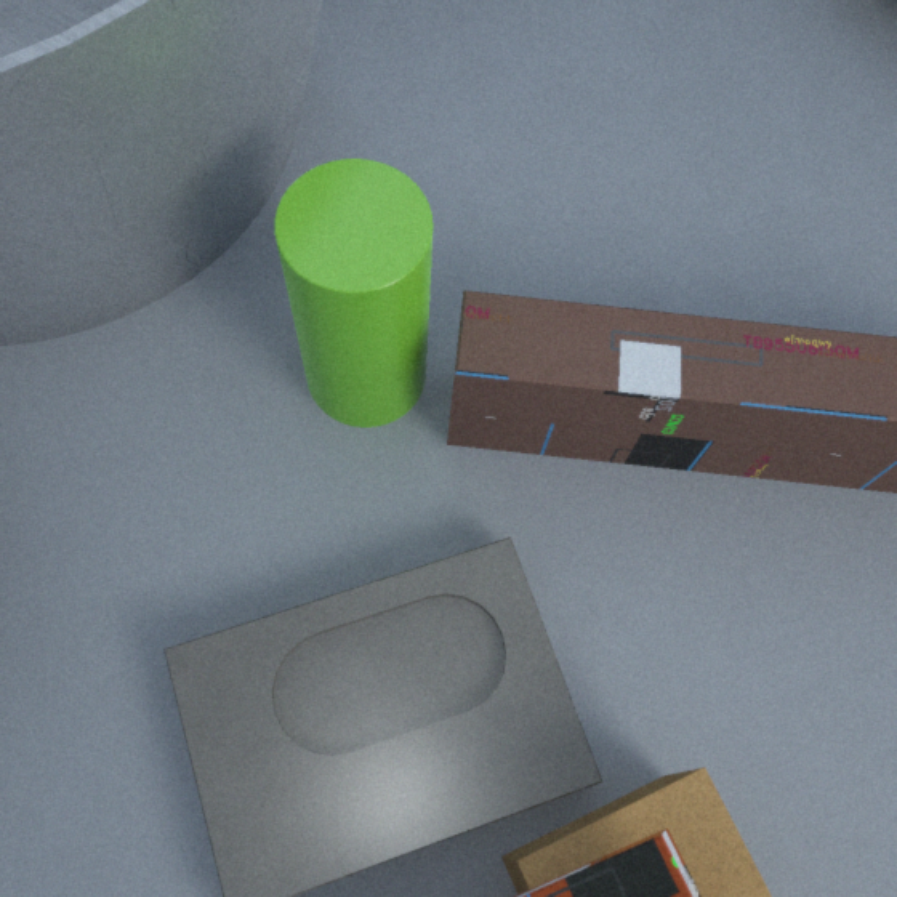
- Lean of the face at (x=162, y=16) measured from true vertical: 11 degrees
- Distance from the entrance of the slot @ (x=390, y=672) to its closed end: 0.003 meters
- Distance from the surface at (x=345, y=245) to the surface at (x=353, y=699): 0.117 meters
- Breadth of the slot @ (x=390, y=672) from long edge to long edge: 0.032 meters
